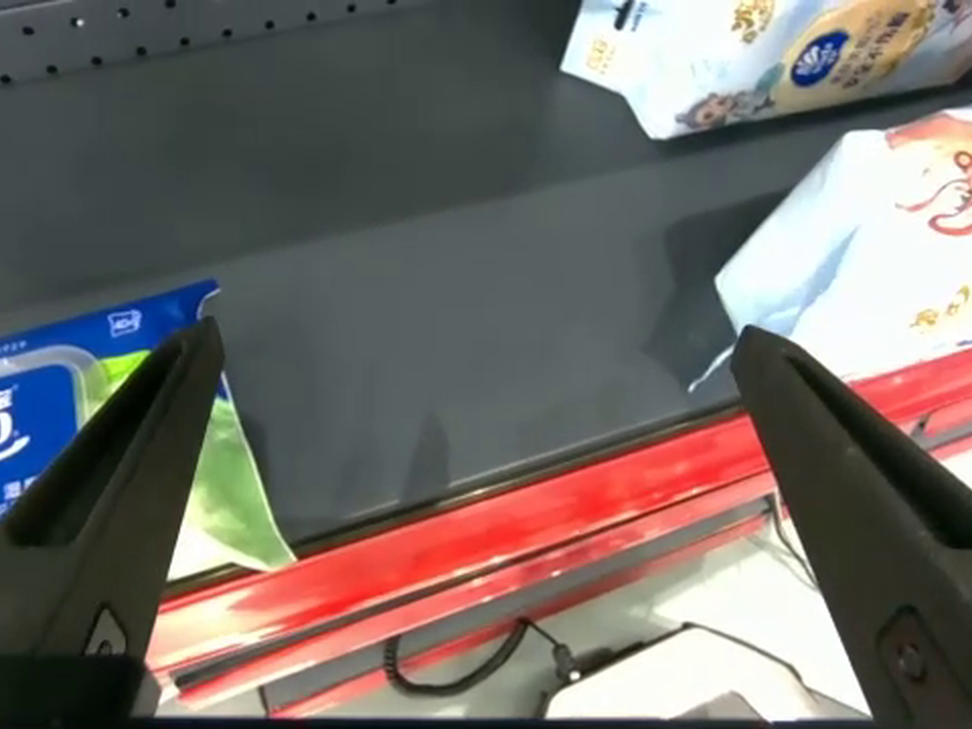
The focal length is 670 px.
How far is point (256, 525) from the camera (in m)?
0.25
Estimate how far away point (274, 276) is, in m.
0.33
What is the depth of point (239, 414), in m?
0.30
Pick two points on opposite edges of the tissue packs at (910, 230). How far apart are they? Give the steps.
Actual size: about 9.4 cm
Edge pixels: (886, 132), (941, 354)
Apparent size = sqrt((941 - 886)^2 + (354 - 132)^2) = 229 px
